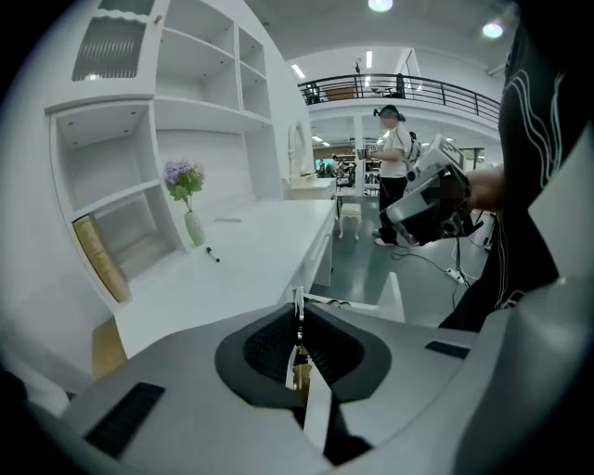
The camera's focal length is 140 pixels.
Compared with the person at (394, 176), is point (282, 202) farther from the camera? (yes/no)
no
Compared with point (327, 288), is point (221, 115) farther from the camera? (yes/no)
no
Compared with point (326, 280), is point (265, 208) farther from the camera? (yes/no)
no
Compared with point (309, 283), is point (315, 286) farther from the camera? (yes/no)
yes
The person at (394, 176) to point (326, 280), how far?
50.4 inches
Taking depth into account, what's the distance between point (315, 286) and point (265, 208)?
33.9 inches
